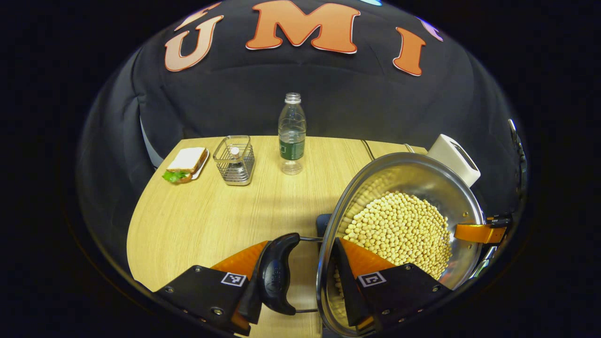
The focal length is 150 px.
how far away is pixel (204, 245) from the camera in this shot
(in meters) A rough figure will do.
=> Maybe 0.25 meters.
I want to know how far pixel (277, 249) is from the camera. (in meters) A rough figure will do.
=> It's roughly 0.11 meters from the lens.
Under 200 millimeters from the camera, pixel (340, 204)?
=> yes
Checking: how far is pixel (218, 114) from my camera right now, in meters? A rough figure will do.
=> 0.49 meters or so.
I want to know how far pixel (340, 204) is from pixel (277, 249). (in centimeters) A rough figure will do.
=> Estimated: 7 centimeters.
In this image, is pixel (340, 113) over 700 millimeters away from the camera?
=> no
